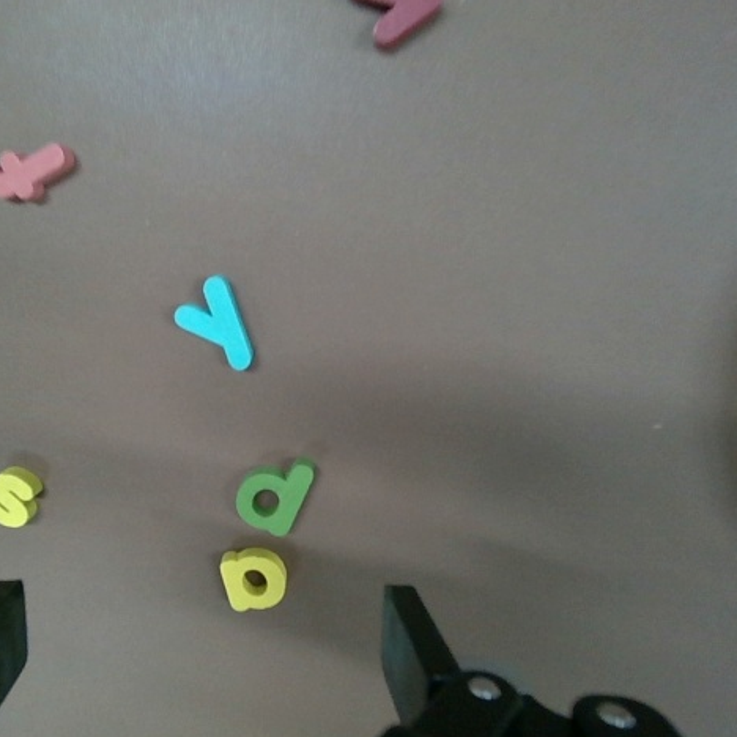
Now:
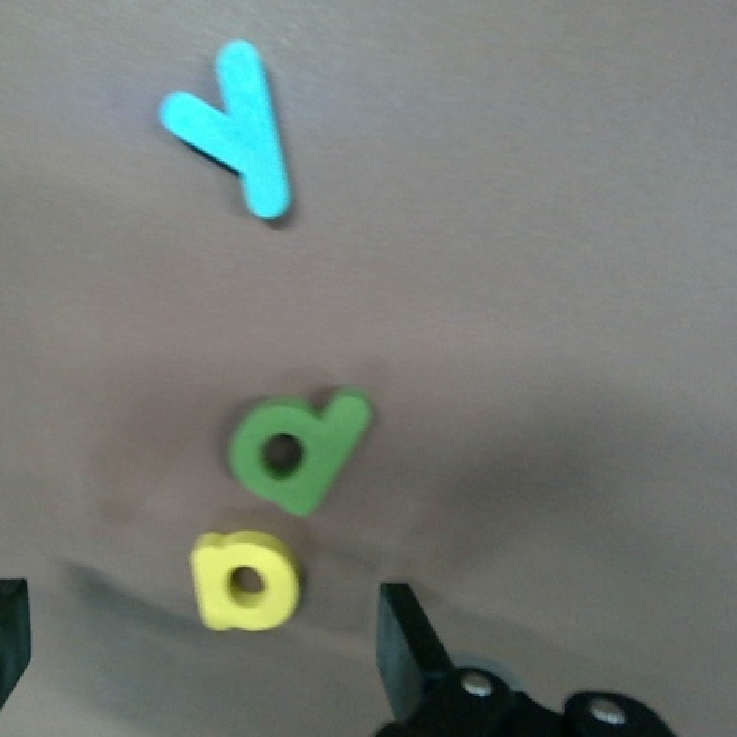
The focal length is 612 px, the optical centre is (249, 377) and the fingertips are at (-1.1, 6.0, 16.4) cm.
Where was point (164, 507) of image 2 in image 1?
[200, 538]
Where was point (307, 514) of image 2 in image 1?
[285, 535]
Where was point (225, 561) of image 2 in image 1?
[240, 568]
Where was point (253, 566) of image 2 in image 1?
[257, 569]
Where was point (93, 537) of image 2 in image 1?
[156, 561]
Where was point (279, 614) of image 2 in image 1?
[277, 597]
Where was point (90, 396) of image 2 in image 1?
[145, 476]
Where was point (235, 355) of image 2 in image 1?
[232, 445]
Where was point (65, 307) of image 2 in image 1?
[125, 426]
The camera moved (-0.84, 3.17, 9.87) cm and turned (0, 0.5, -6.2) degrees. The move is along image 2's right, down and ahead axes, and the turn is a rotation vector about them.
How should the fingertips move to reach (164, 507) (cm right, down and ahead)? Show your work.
In image 1: (200, 538)
Lens distortion: small
With the camera's turn undone = (200, 538) rotated by (0, -0.5, 6.2) degrees = (178, 532)
Shift in y = 532 - 507 = 25 px
Pixels from centre = 532 - 377 = 155 px
Depth = (focal length * move down - pixels from centre * move ahead) / shift = (612 * 3.17 - 155 * 9.87) / 25 = (1940.04 - 1529.85) / 25 = 410.19 / 25 = 16.4 cm
Right of the camera = (x - centre x) * depth / focal length = (164 - 249) * 16.4 / 612 = -2.3 cm
Down from the camera = (y - centre y) * depth / focal length = (507 - 377) * 16.4 / 612 = 3.5 cm
Offset = (right, down, depth) - fingertips = (-2.3, 3.5, 16.4) - (-1.1, 6.0, 16.4) = (-1.2, -2.5, 0.0) cm
Between the fingers? no
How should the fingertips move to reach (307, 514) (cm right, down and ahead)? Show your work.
In image 1: (285, 535)
Lens distortion: small
With the camera's turn undone = (285, 535) rotated by (0, -0.5, 6.2) degrees = (262, 538)
Shift in x = 262 - 307 = -45 px
Pixels from centre = 262 - 249 = 13 px
Depth = (focal length * move right - pixels from centre * move ahead) / shift = (612 * (-0.84) - 13 * 9.87) / (-45) = (-514.08 - 128.31) / (-45) = -642.39 / (-45) = 14.3 cm
Right of the camera = (x - centre x) * depth / focal length = (307 - 249) * 14.3 / 612 = 1.4 cm
Down from the camera = (y - centre y) * depth / focal length = (514 - 377) * 14.3 / 612 = 3.2 cm
Offset = (right, down, depth) - fingertips = (1.4, 3.2, 14.3) - (-1.1, 6.0, 16.4) = (2.5, -2.8, -2.1) cm
Between the fingers? no
